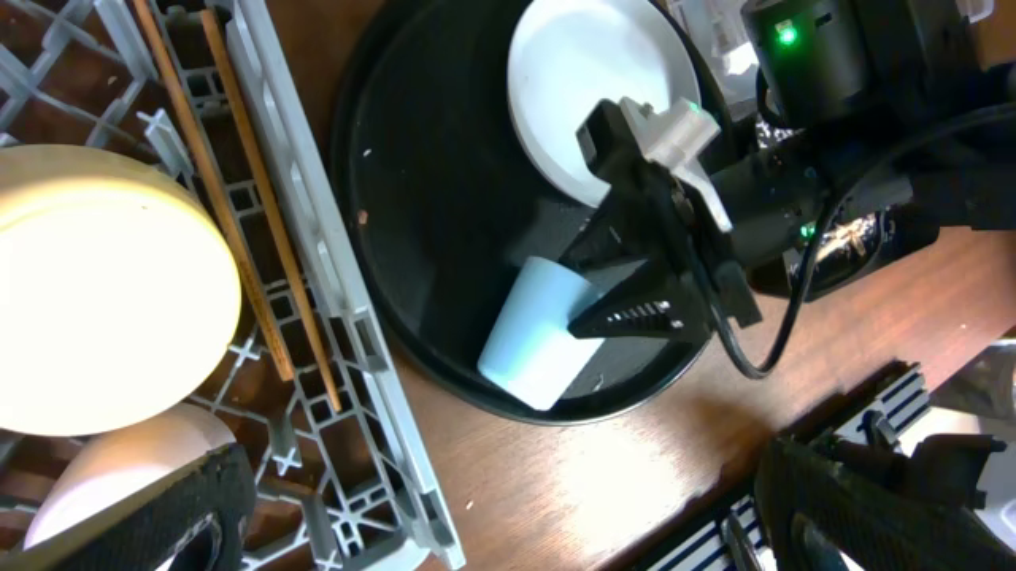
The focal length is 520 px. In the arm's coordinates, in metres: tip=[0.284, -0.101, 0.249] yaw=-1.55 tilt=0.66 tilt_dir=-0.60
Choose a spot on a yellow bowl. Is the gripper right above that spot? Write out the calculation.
Yellow bowl: at (97, 286)
Where the gripper would land: (344, 366)
Gap right in the image ≈ -0.099 m
Gap up in the image ≈ 0.039 m
Image right, in the arm's axes = (cos(yaw), sin(yaw)) = (cos(-1.55), sin(-1.55)) = (0.021, -1.000)
Image up, in the arm's axes = (-sin(yaw), cos(yaw)) = (1.000, 0.021)
Move = gap right × image right + gap up × image up = -0.099 × (0.021, -1.000) + 0.039 × (1.000, 0.021) = (0.037, 0.100) m
Goal = tip + move = (0.284, -0.101) + (0.037, 0.100) = (0.321, -0.001) m
Length of the move = √(0.037² + 0.100²) = 0.107 m
Lined up (within 0.02 m)? 0.107 ≥ 0.02, so no
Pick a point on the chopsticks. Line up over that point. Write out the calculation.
Chopsticks: at (267, 194)
Where the gripper would land: (344, 366)
Gap right in the image ≈ -0.046 m
Gap up in the image ≈ 0.100 m
Image right, in the arm's axes = (cos(yaw), sin(yaw)) = (cos(-1.55), sin(-1.55)) = (0.021, -1.000)
Image up, in the arm's axes = (-sin(yaw), cos(yaw)) = (1.000, 0.021)
Move = gap right × image right + gap up × image up = -0.046 × (0.021, -1.000) + 0.100 × (1.000, 0.021) = (0.099, 0.048) m
Goal = tip + move = (0.284, -0.101) + (0.099, 0.048) = (0.383, -0.053) m
Length of the move = √(0.099² + 0.048²) = 0.110 m
Lined up before moving (within 0.02 m)? 0.110 ≥ 0.02, so no
